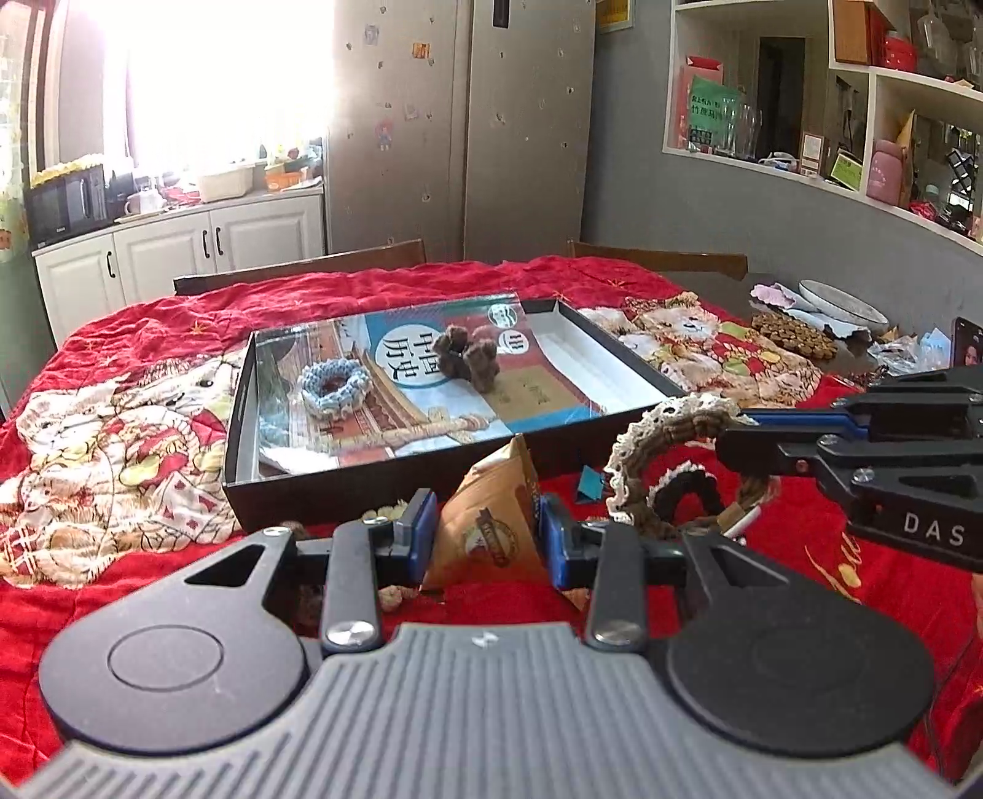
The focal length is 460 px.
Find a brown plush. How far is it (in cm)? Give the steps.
Pixel: (466, 359)
Edge pixels: (435, 341), (498, 372)
Span in pixels = √((498 - 435)² + (372 - 341)²) = 70 px
True span ≈ 5.7 cm
Distance = focal length × true span / span in pixels = 460 × 5.7 / 70 = 37.5 cm
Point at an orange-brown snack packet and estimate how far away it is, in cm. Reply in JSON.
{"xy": [483, 542], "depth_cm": 12.9}
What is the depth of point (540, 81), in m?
1.28
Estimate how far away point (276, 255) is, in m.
1.59
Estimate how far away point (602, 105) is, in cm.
140.9
